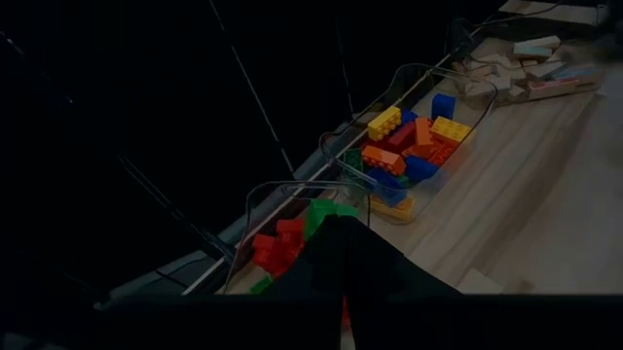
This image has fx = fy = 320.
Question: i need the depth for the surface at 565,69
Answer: about 59.4 cm

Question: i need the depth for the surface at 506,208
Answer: about 46.0 cm

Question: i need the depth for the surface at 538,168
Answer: about 49.1 cm

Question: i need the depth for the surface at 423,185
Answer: about 50.4 cm

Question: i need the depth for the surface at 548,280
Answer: about 38.7 cm

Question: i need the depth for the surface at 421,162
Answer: about 50.2 cm

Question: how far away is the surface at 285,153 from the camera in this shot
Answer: about 170.3 cm

